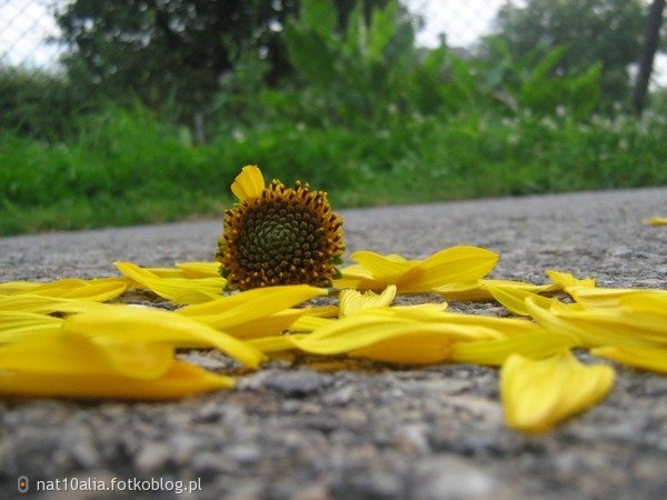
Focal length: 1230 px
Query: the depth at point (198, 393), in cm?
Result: Approx. 21.0 cm.
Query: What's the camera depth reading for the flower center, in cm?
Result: Approx. 27.8 cm.
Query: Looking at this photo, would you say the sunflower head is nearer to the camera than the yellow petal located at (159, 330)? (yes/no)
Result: No.
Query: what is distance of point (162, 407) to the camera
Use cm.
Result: Approx. 20.4 cm.
